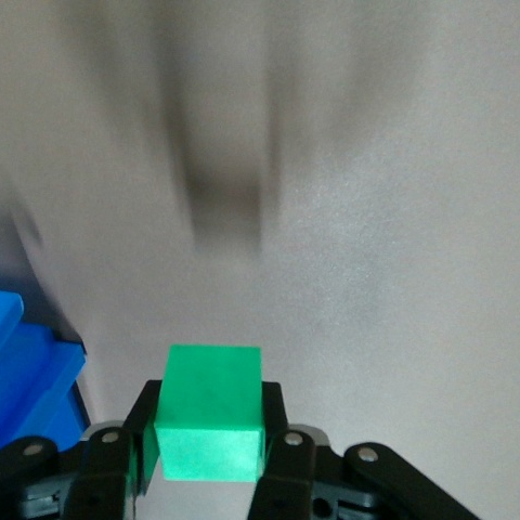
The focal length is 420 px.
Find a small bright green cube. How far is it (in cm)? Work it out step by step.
Location: (209, 419)
Edges: (209, 346), (209, 480)
Size in the image = 480 - 346 = 134 px
Physical size ≈ 4.6 cm
Distance from the camera = focal length · physical size / size in the image = 420 · 4.6 / 134 = 14.4 cm
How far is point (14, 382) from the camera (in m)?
0.228
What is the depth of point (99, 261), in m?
0.234
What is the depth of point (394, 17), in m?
0.145
